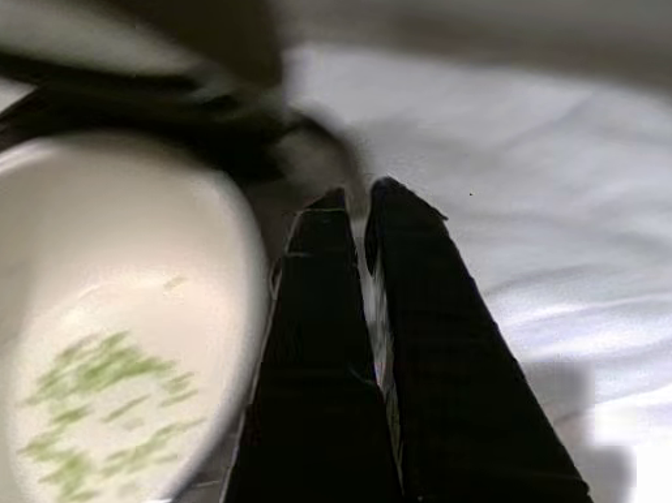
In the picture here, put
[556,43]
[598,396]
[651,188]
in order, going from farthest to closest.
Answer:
[556,43] > [651,188] > [598,396]

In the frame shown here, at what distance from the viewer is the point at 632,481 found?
46.6cm

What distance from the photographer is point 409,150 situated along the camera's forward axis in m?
0.60

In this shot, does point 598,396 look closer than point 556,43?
Yes

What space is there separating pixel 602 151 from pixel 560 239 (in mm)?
70

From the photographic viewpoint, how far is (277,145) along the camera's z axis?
1.417ft

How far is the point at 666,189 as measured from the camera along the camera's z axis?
0.53m

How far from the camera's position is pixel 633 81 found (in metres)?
0.58

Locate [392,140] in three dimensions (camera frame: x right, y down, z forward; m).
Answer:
(0.039, -0.080, 0.605)

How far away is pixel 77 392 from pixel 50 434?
3.0 cm

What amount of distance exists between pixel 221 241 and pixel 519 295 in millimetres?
205

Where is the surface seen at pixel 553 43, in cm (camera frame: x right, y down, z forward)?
(15.3, -14.7, 59.9)

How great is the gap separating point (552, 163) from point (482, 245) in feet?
0.25

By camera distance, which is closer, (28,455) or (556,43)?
(28,455)

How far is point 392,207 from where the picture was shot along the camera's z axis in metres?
0.13

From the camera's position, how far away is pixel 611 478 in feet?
1.54

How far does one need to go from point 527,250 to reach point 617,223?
5.7cm

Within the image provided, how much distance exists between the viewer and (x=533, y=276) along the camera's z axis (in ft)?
1.72

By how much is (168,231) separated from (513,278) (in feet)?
0.70

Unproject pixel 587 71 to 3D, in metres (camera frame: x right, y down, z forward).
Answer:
(0.174, -0.125, 0.588)

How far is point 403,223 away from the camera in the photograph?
122 millimetres

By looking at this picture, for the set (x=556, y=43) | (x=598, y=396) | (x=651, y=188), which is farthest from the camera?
(x=556, y=43)

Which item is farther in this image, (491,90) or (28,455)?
(491,90)
